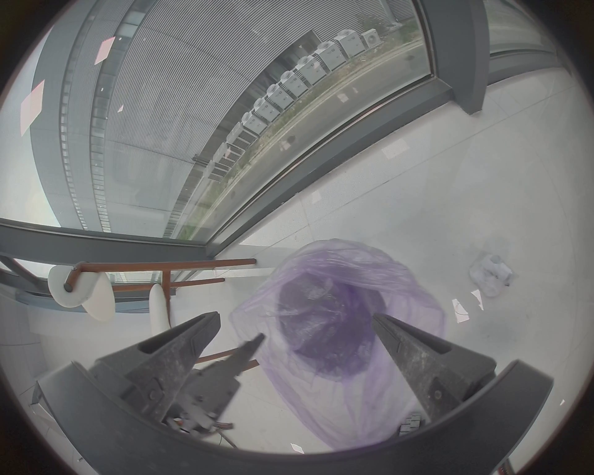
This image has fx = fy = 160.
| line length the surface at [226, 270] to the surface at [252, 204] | 45 cm |
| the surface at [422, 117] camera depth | 33 cm |
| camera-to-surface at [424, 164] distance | 34 cm |
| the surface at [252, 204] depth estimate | 69 cm |
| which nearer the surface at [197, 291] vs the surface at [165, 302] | the surface at [165, 302] |
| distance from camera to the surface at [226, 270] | 89 cm |
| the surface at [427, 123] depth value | 32 cm |
